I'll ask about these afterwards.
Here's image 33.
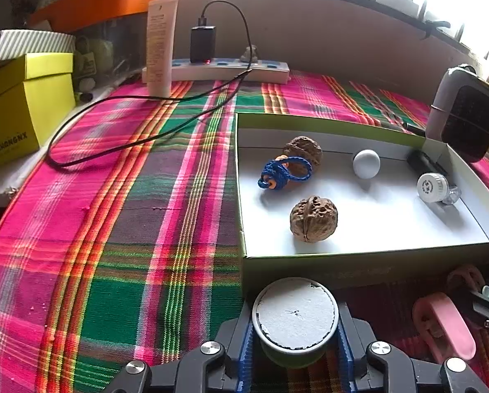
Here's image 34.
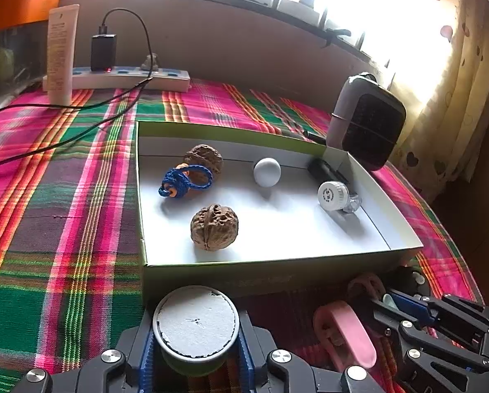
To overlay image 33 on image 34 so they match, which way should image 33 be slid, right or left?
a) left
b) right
a
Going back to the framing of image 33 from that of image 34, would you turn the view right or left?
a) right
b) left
b
